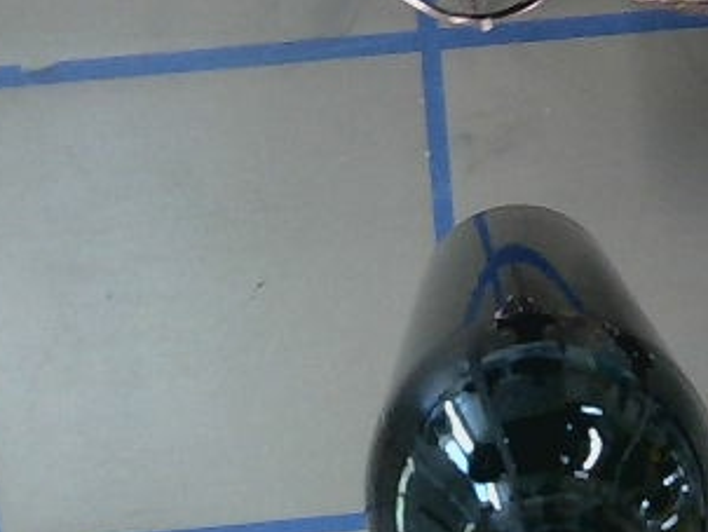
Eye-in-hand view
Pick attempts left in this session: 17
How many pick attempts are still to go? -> There are 17 pick attempts left in this session.
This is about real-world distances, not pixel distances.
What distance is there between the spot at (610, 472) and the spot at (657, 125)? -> About 13.9 inches.
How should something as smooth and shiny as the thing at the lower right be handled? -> Grip it gently but securely, since its smooth surface could be slippery or easily scratched.
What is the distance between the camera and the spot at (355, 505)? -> About 22.2 inches.
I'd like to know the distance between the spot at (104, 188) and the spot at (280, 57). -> About 4.2 inches.
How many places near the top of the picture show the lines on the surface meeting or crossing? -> Just one
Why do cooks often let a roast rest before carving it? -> Resting helps the meat hold on to its juices when it is cut.
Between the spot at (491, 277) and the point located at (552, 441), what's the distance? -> About 2.8 inches.
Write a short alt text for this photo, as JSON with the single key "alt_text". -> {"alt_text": "A glossy dark rounded object above a grey surface marked with blue lines"}
